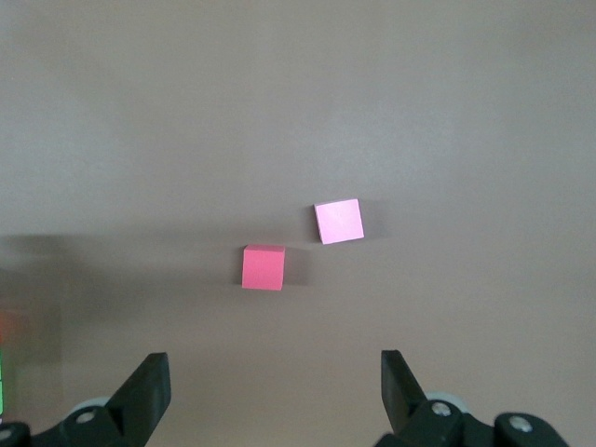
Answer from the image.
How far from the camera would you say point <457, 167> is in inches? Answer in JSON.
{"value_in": 22.9}

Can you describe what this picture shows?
Two small blocks, one hot pink and one lighter pink, sit on a plain greyish surface, with black gripper fingers at the bottom and a bit of something green at the left edge.

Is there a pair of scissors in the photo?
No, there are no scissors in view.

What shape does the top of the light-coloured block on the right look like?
It looks roughly square.

